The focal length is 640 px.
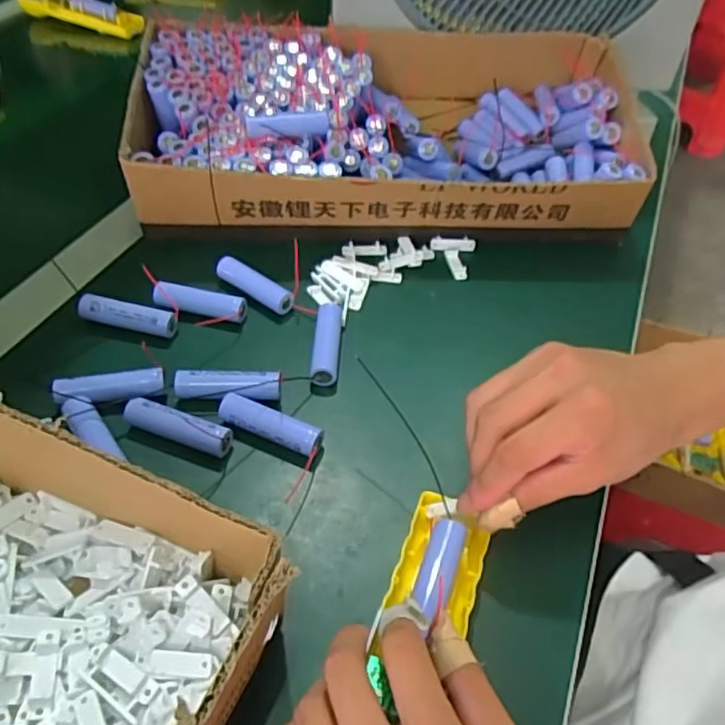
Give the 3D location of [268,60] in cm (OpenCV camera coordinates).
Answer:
(-8.3, -26.5, 56.6)

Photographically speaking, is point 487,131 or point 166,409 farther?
point 487,131

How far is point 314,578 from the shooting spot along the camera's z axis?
335 mm

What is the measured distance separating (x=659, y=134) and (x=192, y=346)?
0.574 metres

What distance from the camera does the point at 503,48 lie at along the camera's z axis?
2.002 feet

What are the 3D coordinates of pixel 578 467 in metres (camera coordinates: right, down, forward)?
(0.111, 0.054, 0.323)

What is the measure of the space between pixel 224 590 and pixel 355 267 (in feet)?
0.917

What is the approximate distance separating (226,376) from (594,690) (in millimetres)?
303

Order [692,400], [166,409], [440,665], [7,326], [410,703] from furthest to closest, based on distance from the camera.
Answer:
[7,326]
[166,409]
[692,400]
[440,665]
[410,703]

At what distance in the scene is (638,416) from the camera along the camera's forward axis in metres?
0.307

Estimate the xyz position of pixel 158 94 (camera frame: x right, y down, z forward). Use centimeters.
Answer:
(-16.7, -21.9, 52.9)

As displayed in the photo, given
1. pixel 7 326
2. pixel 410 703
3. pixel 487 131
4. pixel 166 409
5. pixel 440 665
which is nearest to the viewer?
pixel 410 703

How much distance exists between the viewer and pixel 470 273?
519 millimetres

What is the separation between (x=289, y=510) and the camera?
36.3 centimetres

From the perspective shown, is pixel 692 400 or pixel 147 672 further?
pixel 692 400

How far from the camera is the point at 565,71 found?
61.7 cm

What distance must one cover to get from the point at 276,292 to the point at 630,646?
33.5cm

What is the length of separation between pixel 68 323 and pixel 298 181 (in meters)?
0.194

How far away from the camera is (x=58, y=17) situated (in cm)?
83.5

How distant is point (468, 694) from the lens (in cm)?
26.0

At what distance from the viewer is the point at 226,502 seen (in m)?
0.367

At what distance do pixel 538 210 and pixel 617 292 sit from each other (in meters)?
0.095
